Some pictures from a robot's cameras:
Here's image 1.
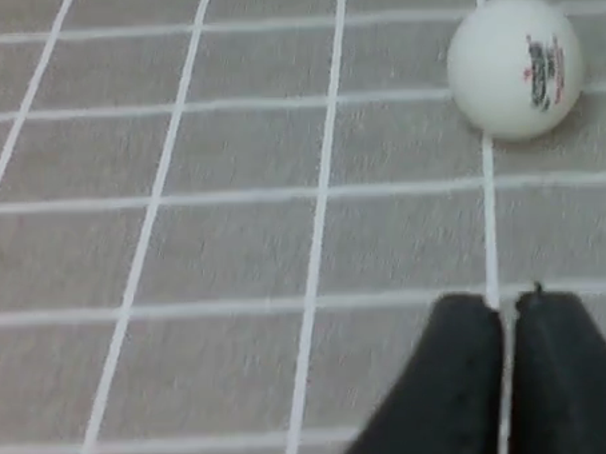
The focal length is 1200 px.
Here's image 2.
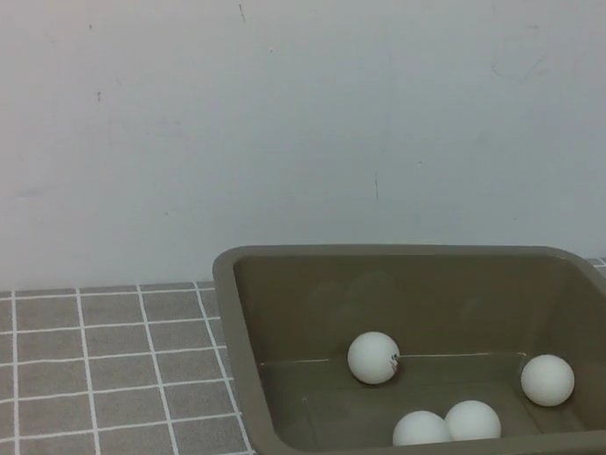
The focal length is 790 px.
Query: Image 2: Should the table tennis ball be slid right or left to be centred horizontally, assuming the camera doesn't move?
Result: Left
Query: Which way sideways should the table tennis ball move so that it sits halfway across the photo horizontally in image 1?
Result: Left
